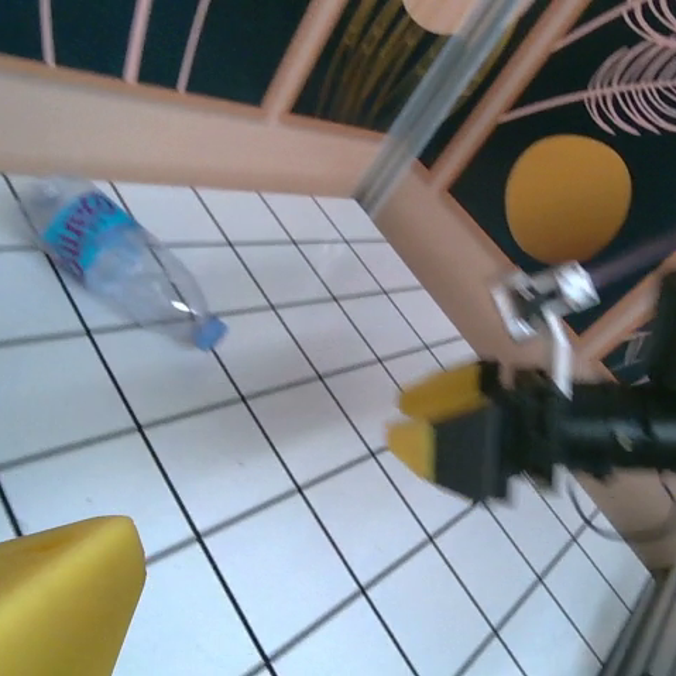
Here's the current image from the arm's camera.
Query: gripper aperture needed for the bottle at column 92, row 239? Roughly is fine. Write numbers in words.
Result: seven centimetres
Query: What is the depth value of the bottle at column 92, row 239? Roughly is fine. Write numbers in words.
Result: forty-six centimetres
